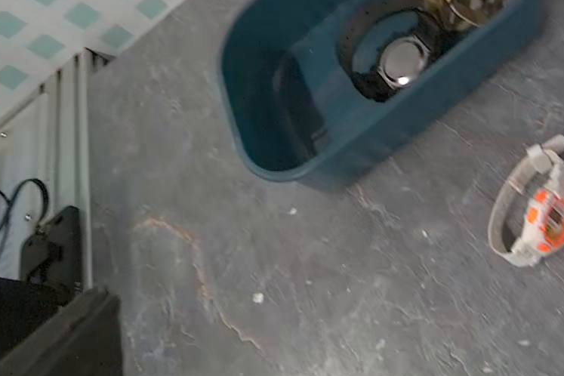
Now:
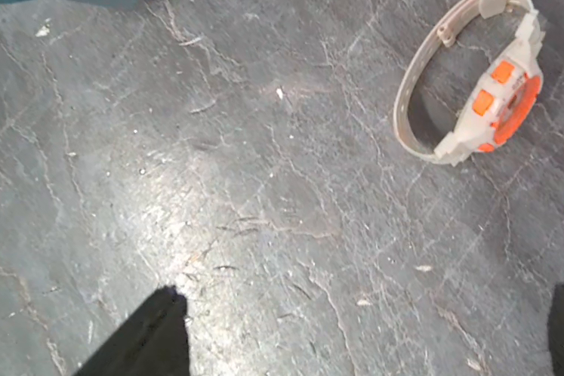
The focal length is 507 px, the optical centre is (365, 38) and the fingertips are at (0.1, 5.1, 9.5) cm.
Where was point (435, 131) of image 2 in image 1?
[513, 240]
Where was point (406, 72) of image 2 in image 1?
[494, 209]
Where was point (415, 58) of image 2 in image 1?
[498, 200]
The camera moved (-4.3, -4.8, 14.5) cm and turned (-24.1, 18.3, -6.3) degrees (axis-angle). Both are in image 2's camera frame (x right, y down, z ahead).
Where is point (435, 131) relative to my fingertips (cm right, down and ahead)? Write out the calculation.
In image 1: (513, 240)
Lens distortion: small, but non-square pixels can throw off triangulation
Depth ≈ 18.7 cm
Right of the camera ≈ 2.6 cm
Down from the camera ≈ 3.2 cm
From the fingertips = (right, down, depth) − fingertips = (2.6, 3.2, 18.7) − (0.1, 5.1, 9.5) = (2.5, -1.9, 9.2) cm
Would the fingertips close on that exact spot? no
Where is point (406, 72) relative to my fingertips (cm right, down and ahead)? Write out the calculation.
In image 1: (494, 209)
Lens distortion: small
With the camera's turn undone = (494, 209) rotated by (24.1, -18.3, 6.3) degrees = (319, -10)
Shift in x = 319 − 406 = -87 px
Pixels from centre = 319 − 365 = -46 px
Depth = (focal length × move right − pixels from centre × move ahead) ÷ shift = (507 × (-4.3) − (-46) × 14.5) ÷ (-87) = (-2180.1 − (-667)) ÷ (-87) = -1513.1 ÷ (-87) = 17.4 cm
Right of the camera = (x − centre x) × depth ÷ focal length = (406 − 365) × 17.4 ÷ 507 = 1.4 cm
Down from the camera = (y − centre y) × depth ÷ focal length = (72 − 38) × 17.4 ÷ 507 = 1.2 cm
From the fingertips = (right, down, depth) − fingertips = (1.4, 1.2, 17.4) − (0.1, 5.1, 9.5) = (1.3, -3.9, 7.9) cm
Would the fingertips close on that exact spot? no
